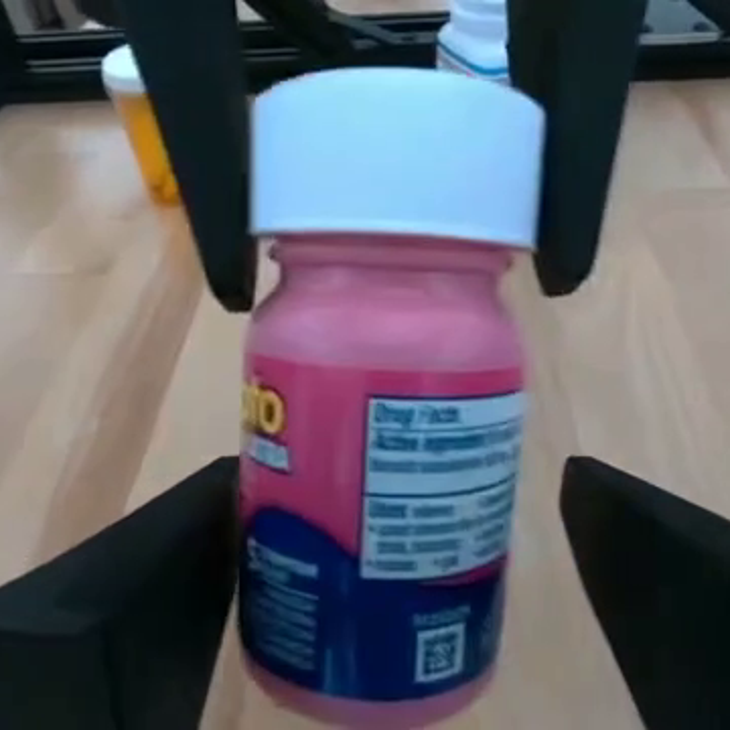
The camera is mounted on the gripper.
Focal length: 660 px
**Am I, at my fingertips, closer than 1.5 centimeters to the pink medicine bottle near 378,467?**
no

